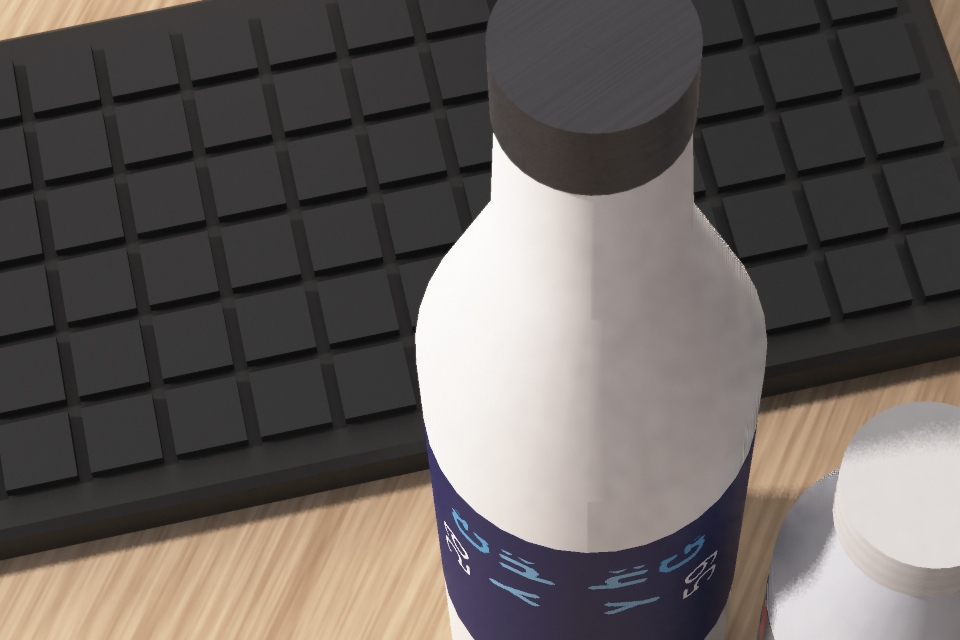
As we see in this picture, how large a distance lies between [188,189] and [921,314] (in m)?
0.170

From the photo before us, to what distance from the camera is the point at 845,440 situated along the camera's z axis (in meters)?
0.573

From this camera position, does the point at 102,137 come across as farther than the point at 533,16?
Yes

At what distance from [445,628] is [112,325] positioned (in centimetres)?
10.2

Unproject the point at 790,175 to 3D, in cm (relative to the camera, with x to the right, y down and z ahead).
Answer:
(7.2, -3.4, 58.8)

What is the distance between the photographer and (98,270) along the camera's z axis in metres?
0.580

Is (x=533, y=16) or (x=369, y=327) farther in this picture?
(x=369, y=327)

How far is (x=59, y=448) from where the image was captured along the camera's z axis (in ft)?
1.837

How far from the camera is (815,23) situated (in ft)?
1.979

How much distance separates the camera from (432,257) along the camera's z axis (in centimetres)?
58.2

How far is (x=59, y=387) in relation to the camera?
56.7 centimetres

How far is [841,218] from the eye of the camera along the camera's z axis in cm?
57.9

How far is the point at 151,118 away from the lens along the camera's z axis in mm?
598

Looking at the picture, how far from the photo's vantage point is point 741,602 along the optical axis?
0.556m

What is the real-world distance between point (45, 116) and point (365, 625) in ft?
0.480

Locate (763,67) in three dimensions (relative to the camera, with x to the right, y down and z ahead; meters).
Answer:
(0.067, -0.060, 0.601)

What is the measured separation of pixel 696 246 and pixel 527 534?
0.068 meters

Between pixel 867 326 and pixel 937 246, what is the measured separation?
25 millimetres

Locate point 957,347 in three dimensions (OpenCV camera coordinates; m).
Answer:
(0.108, 0.006, 0.575)

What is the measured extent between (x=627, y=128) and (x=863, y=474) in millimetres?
103
